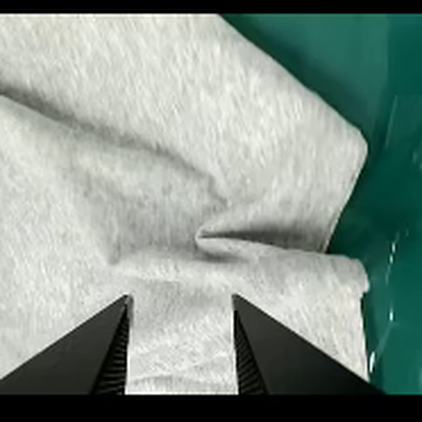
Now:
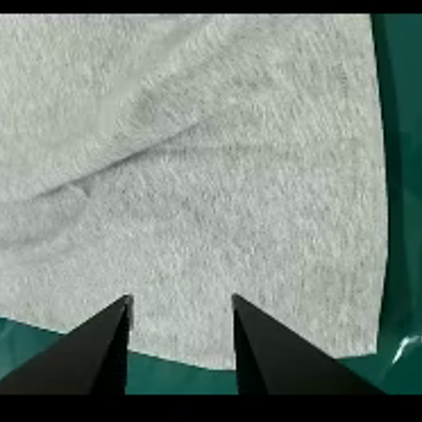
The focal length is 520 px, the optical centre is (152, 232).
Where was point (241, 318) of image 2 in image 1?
on the gripper
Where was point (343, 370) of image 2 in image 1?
on the gripper
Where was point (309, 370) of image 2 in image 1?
on the gripper
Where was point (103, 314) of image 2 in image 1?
on the gripper
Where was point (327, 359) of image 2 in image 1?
on the gripper
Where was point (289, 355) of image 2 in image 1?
on the gripper
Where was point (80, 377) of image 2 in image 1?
on the gripper
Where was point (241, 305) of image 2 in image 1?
on the gripper
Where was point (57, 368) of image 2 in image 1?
on the gripper
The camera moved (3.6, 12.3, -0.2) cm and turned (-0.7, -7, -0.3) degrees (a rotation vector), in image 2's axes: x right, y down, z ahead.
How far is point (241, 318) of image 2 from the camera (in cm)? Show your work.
Match in image 1: it moves with the camera, so can't triangulate
Depth by eye ≈ 14.5 cm
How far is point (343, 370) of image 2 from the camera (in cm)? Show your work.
Match in image 1: it moves with the camera, so can't triangulate
Depth by eye ≈ 11.2 cm
